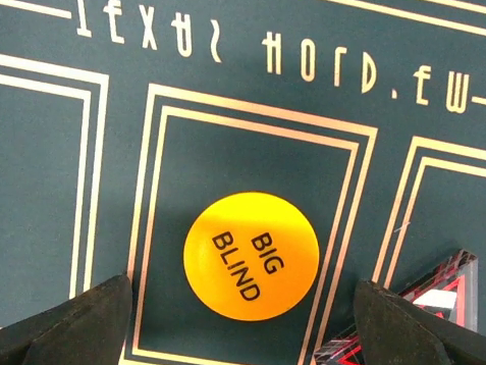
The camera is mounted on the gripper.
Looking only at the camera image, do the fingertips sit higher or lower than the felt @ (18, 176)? lower
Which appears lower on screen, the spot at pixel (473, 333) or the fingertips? the spot at pixel (473, 333)
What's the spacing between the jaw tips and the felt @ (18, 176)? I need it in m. about 0.088 metres
